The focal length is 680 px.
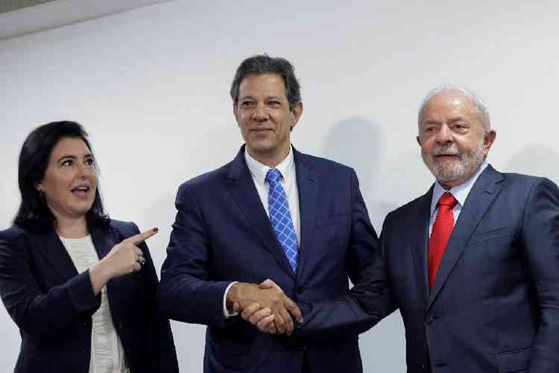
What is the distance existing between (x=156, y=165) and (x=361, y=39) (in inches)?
47.5

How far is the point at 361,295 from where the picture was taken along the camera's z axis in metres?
2.28

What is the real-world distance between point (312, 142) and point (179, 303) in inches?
46.1

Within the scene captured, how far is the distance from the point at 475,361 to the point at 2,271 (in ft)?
5.17

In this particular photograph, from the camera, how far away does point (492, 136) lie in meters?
2.14

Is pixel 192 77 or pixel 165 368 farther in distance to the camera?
pixel 192 77

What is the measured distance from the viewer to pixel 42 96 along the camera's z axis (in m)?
3.75

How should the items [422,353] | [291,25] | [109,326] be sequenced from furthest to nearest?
[291,25] > [109,326] > [422,353]

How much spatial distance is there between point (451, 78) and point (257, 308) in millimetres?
1369

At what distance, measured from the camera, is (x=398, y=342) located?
2994 millimetres

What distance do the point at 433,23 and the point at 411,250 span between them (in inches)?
47.9

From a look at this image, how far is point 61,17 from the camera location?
3.57 m

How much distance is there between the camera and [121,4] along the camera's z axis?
346cm

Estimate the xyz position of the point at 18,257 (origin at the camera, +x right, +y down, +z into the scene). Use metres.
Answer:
(-0.90, 0.24, 2.34)

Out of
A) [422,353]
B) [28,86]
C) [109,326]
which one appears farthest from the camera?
[28,86]

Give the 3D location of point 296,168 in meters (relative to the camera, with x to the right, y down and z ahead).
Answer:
(0.06, -0.06, 2.41)

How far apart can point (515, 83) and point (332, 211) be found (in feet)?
3.31

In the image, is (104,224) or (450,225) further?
(104,224)

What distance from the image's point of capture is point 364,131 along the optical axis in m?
3.01

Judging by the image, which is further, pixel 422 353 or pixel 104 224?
pixel 104 224

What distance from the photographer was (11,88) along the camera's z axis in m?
3.82

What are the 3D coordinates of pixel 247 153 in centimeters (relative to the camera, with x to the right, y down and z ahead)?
(-11, -12, 247)

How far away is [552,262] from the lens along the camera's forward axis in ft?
6.08
